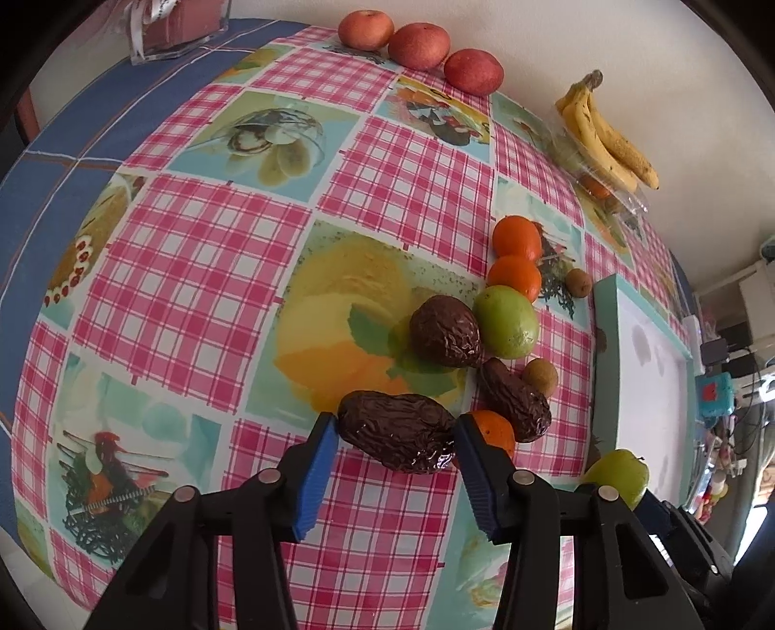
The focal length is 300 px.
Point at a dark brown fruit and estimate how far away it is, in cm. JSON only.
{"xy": [442, 329], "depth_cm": 14.2}
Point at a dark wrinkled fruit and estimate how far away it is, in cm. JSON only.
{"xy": [405, 432], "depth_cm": 11.9}
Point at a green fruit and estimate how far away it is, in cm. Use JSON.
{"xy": [504, 313], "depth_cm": 14.7}
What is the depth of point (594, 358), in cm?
22.3
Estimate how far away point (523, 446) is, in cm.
17.6
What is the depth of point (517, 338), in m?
0.15
